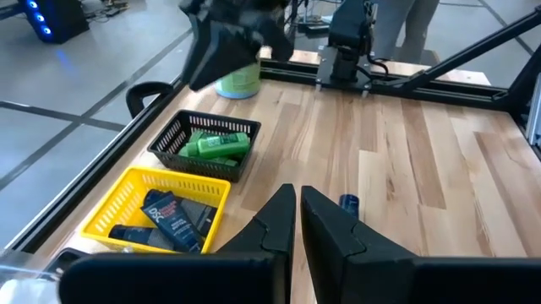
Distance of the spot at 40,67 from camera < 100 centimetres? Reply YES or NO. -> NO
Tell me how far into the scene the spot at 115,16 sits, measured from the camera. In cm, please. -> 349.1
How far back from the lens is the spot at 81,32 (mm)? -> 3097
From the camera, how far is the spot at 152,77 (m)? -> 2.418
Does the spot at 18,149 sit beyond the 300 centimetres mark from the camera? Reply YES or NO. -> NO
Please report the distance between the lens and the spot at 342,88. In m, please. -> 0.634
